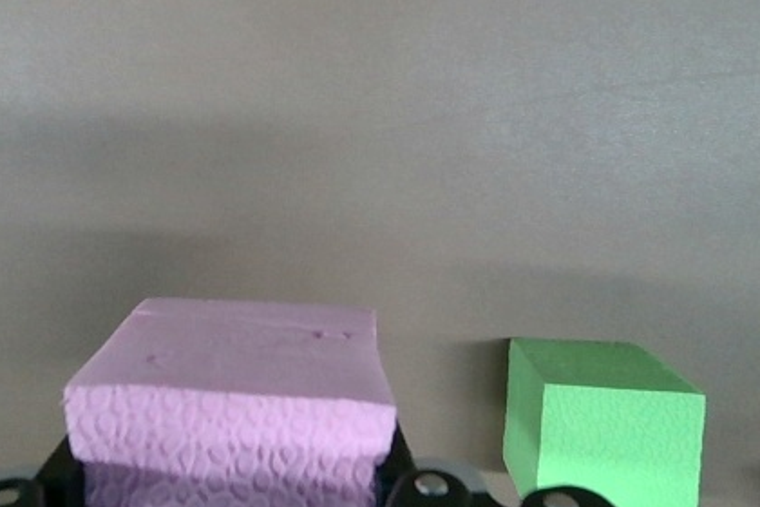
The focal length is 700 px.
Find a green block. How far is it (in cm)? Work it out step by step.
Pixel: (605, 420)
Opposite edges: (505, 432), (700, 446)
Size in pixels = √((700 − 505)² + (446 − 432)²) = 196 px
Real size ≈ 7.9 cm
Depth = focal length × real size / size in pixels = 700 × 7.9 / 196 = 28.2 cm
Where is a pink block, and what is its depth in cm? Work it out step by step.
Pixel: (232, 422)
Opposite edges: (70, 444), (387, 448)
Size in pixels = √((387 − 70)² + (448 − 444)²) = 317 px
Real size ≈ 5.8 cm
Depth = focal length × real size / size in pixels = 700 × 5.8 / 317 = 12.8 cm
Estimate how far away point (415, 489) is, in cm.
11.3
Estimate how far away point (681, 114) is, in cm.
31.6
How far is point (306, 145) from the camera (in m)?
0.338
